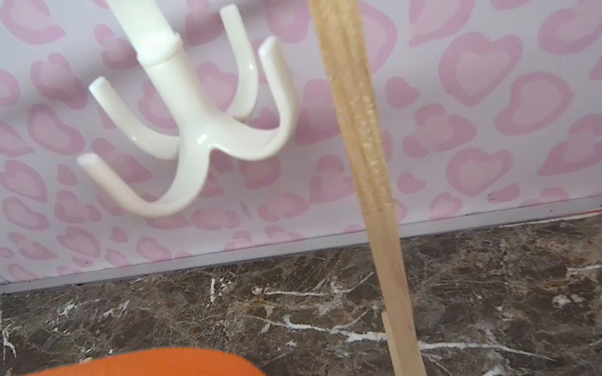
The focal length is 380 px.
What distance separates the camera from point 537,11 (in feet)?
1.178

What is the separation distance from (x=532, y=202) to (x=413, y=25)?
280mm

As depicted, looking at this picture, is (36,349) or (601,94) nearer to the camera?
(601,94)

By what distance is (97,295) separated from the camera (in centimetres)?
59.4

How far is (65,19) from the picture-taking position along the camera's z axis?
0.378 meters

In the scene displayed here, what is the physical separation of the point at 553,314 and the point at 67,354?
0.625m

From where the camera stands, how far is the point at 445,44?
0.381 meters

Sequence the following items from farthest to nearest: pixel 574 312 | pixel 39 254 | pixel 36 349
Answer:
pixel 39 254, pixel 36 349, pixel 574 312

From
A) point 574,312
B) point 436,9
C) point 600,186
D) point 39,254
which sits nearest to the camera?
point 436,9

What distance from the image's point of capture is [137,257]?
63.1 cm

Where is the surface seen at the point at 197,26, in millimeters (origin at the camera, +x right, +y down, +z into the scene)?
(-105, -150, 378)

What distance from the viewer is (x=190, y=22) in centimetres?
37.6

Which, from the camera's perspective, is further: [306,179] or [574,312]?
[306,179]

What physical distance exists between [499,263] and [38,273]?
2.515ft

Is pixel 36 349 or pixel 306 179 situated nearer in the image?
pixel 306 179

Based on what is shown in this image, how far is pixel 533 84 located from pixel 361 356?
12.58 inches

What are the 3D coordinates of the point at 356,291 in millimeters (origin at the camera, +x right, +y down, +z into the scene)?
(68, 121, 472)

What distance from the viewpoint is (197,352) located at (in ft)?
0.257

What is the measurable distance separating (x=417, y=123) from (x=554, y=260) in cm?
20.6

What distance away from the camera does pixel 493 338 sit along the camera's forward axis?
1.295ft

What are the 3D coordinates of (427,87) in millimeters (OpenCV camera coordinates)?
(131, -97, 410)

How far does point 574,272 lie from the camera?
41.8cm

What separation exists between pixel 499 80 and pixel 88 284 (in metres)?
0.654
